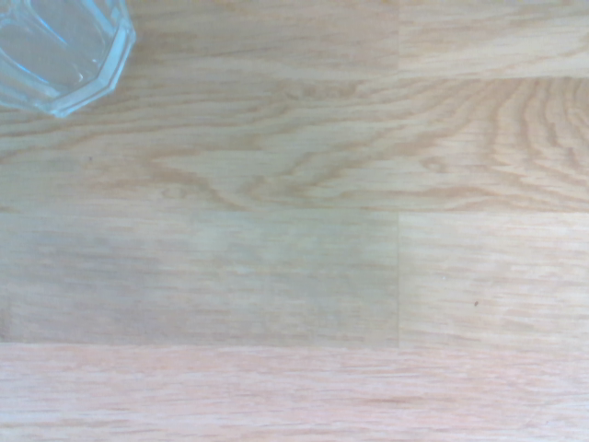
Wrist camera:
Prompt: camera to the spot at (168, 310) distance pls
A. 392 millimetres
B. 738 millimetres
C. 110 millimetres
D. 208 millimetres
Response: D. 208 millimetres

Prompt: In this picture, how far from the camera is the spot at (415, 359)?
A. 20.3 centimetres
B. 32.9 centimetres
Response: A. 20.3 centimetres

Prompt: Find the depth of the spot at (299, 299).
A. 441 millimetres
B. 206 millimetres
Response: B. 206 millimetres

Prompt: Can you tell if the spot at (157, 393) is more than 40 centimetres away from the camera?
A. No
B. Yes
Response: A. No

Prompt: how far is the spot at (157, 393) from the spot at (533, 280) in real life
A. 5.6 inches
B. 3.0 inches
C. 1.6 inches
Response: A. 5.6 inches

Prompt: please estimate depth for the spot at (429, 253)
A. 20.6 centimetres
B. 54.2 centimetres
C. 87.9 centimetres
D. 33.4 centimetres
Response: A. 20.6 centimetres

